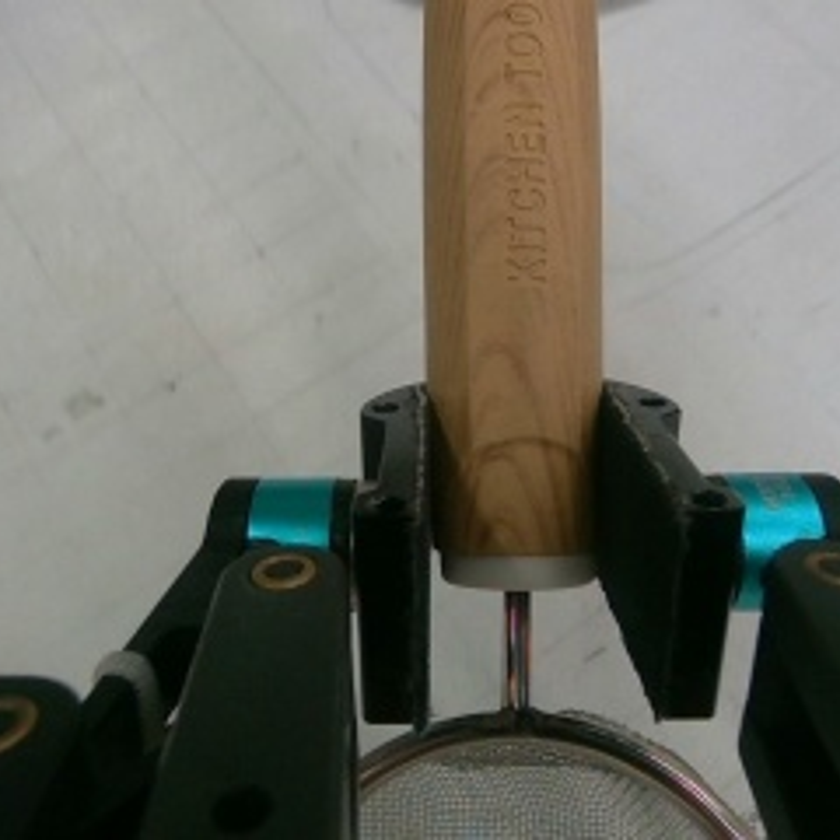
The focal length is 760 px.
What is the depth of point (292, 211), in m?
0.20
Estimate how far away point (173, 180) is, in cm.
20.2
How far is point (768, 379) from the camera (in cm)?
17.4
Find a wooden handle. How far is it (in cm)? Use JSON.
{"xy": [509, 47], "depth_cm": 9.9}
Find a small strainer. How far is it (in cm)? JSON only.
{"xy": [523, 775], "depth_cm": 8.5}
